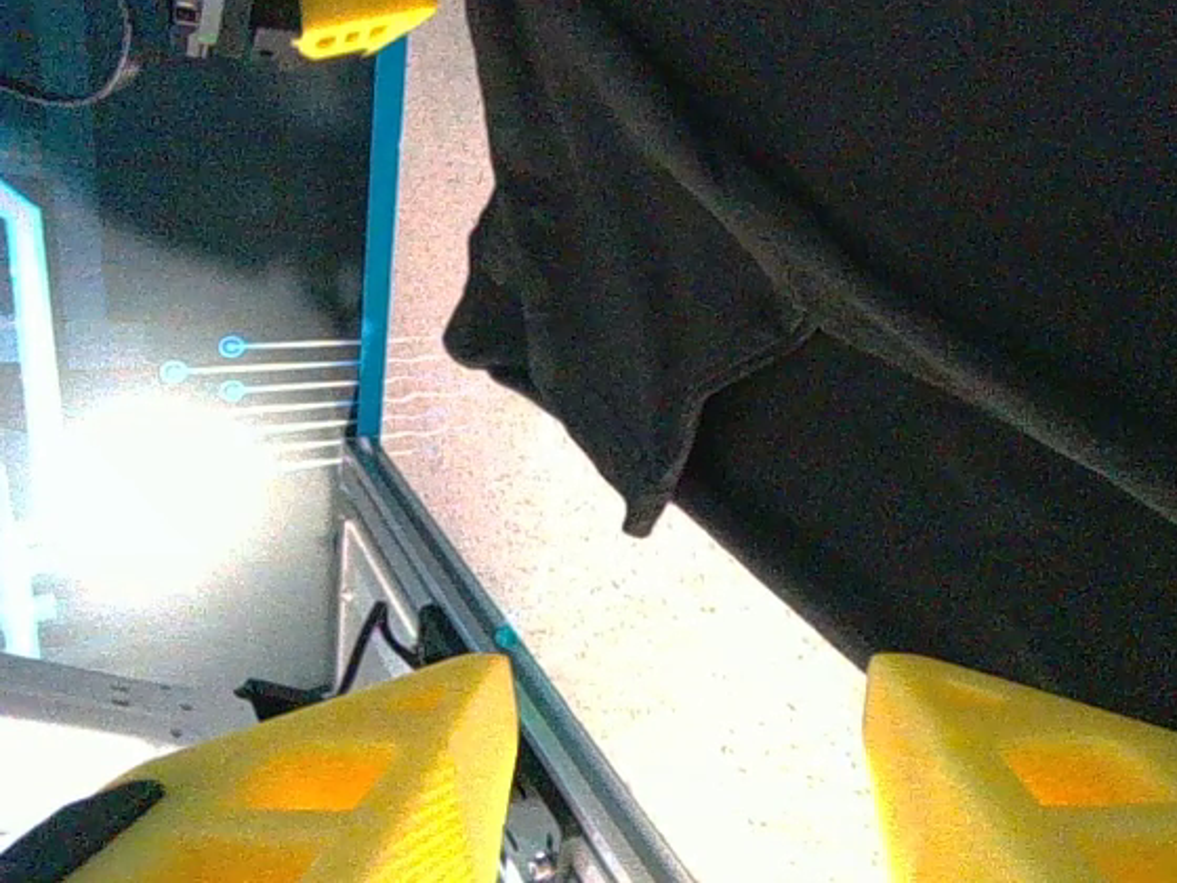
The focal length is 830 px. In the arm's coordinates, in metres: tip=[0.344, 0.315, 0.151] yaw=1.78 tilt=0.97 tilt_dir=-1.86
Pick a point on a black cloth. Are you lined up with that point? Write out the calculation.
Black cloth: pixel (982, 137)
Spot straight below the gripper: (1175, 522)
Offset right in the picture ≈ -0.045 m
Offset up in the picture ≈ 0.089 m
Picture right, in the arm's axes = (cos(yaw), sin(yaw)) = (cos(1.78), sin(1.78)) = (-0.208, 0.978)
Picture up, in the arm's axes = (-sin(yaw), cos(yaw)) = (-0.978, -0.208)
Move = offset right * picture right + offset up * picture up = -0.045 * (-0.208, 0.978) + 0.089 * (-0.978, -0.208) = (-0.078, -0.063) m
New position = tip + move = (0.344, 0.315) + (-0.078, -0.063) = (0.266, 0.252) m
Distance to move = sqrt((-0.078)^2 + (-0.063)^2) = 0.100 m
Lined up (within 0.02 m)? 0.100 >= 0.02, so no
